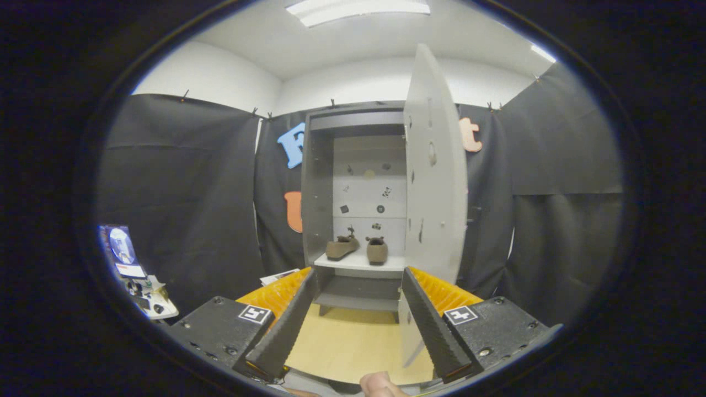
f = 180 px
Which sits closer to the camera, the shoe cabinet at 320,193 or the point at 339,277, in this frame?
The shoe cabinet at 320,193
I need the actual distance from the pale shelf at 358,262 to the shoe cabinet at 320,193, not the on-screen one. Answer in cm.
35.7cm
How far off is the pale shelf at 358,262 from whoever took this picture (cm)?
63.3cm
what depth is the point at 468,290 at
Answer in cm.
93.7cm
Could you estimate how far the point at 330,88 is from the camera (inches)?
50.6in
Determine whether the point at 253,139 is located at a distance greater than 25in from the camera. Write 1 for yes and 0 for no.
1
